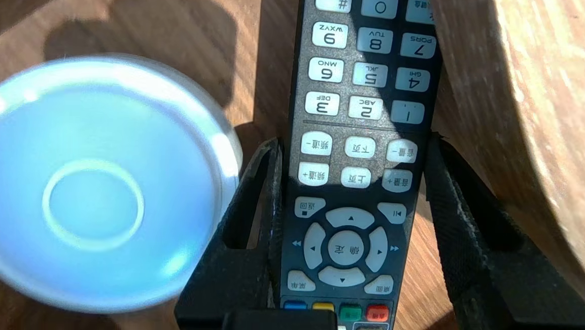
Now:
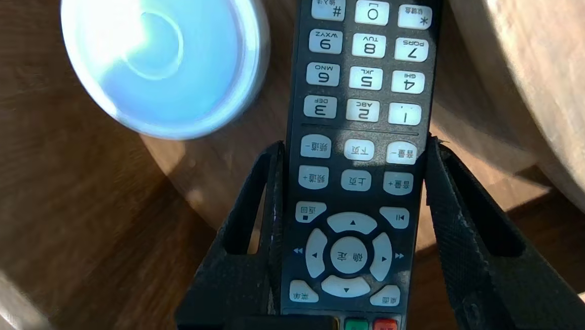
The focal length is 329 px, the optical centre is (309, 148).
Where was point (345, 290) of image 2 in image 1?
moved
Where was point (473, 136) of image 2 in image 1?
hidden
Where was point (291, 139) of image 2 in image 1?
on the gripper
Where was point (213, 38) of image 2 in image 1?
[168, 188]
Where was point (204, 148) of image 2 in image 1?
hidden
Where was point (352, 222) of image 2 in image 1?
moved
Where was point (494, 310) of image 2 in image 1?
on the gripper
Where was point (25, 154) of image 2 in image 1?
out of view
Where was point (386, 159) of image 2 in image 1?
moved
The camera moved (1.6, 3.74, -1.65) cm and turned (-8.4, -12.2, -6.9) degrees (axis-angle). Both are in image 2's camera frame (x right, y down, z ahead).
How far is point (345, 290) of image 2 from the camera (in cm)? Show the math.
In image 1: it moved, so can't triangulate
Depth by eye ≈ 10.4 cm
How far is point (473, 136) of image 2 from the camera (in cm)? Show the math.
In image 1: hidden, so can't triangulate
Depth by eye ≈ 18.5 cm
